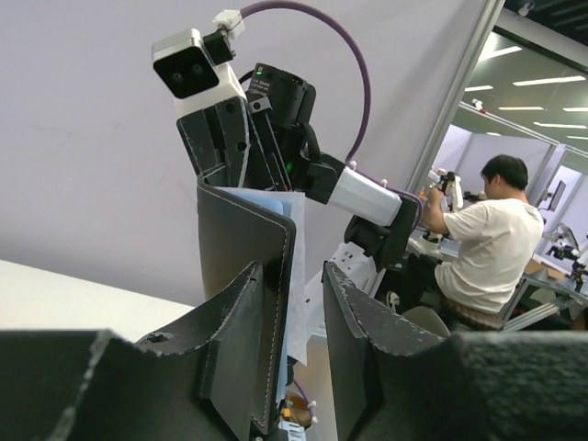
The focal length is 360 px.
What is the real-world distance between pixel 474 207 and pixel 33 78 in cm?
180.2

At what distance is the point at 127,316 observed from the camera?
0.716 metres

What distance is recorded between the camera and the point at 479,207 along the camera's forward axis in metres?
1.790

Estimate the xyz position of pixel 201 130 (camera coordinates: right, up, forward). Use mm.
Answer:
(-75, 75, 285)

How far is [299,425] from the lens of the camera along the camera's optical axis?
0.602 m

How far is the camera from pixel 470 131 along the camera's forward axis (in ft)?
10.581

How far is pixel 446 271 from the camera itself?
6.589 feet

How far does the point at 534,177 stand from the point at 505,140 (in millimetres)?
427

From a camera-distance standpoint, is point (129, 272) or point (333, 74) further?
point (129, 272)

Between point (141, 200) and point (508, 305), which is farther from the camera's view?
point (508, 305)

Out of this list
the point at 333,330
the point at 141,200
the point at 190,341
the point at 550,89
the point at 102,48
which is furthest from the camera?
the point at 550,89

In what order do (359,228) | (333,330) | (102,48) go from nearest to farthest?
(333,330) → (359,228) → (102,48)

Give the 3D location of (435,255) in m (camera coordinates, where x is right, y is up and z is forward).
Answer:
(0.820, -0.173, 2.109)

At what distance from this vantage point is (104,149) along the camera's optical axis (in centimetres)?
75.3

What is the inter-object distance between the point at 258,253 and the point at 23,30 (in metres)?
0.807

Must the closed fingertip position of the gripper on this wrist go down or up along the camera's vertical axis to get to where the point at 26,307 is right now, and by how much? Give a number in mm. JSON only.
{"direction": "down", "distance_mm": 129}

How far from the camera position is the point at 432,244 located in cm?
214.3

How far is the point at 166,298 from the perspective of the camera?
86.8cm

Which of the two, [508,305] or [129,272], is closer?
[129,272]

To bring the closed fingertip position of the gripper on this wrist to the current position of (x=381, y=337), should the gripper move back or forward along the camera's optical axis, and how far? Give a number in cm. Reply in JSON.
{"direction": "back", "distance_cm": 7.8}

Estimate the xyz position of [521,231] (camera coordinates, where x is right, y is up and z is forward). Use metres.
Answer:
(1.118, -0.024, 1.773)

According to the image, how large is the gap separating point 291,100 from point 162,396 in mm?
346

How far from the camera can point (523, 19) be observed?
3.510 meters

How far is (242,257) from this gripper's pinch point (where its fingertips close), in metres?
0.031

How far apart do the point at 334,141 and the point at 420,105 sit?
200mm

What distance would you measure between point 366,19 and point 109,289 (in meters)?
0.775

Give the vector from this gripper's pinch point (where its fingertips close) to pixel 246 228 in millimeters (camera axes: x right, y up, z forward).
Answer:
(-21, 16, 13)
